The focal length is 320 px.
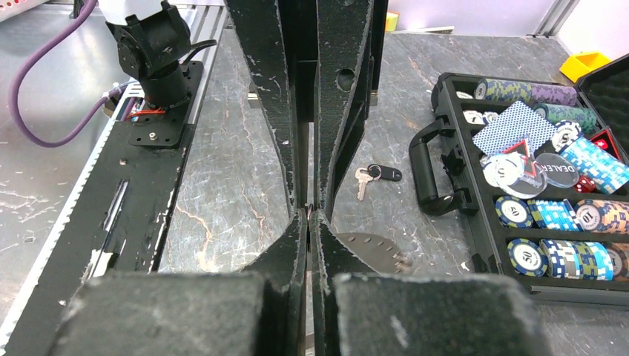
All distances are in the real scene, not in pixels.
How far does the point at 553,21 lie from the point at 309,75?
2.704ft

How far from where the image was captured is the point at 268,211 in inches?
15.87

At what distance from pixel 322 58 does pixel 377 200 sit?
30.9 centimetres

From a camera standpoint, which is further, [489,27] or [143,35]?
[489,27]

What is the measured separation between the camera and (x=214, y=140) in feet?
1.54

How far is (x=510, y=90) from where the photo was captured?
457 mm

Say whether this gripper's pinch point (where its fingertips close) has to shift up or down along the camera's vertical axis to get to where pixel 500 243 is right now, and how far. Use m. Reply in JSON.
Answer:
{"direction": "down", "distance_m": 0.050}

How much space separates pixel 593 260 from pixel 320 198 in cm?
32.1

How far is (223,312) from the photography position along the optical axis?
32mm

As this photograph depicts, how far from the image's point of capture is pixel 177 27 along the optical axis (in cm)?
41.0

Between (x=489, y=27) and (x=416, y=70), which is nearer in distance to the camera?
(x=416, y=70)

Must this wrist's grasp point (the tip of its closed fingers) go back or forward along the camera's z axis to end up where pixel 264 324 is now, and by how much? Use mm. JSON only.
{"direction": "back", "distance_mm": 111}

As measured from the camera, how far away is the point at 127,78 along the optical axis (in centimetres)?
54.1

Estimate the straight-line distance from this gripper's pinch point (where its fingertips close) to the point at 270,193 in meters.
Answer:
0.27

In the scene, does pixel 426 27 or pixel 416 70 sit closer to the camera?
pixel 416 70

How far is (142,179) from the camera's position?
1.379 ft

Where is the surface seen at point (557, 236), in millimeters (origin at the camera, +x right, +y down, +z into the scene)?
(259, 61, 336)

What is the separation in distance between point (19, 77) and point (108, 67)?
229mm

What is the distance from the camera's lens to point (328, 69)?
134 millimetres

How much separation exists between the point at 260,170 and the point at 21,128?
26.9 cm

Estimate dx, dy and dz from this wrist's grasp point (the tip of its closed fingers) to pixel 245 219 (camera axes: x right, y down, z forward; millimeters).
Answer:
(-81, 34, 246)

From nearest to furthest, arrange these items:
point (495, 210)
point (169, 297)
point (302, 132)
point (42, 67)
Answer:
point (169, 297)
point (302, 132)
point (495, 210)
point (42, 67)

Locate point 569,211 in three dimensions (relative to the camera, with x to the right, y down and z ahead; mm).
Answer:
(280, 35, 346)

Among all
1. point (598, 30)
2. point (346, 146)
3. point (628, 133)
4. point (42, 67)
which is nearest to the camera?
point (346, 146)

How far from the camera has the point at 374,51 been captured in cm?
16.1

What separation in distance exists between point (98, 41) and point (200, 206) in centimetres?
44.3

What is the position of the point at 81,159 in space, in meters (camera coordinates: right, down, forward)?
(-0.317, -0.026, 0.436)
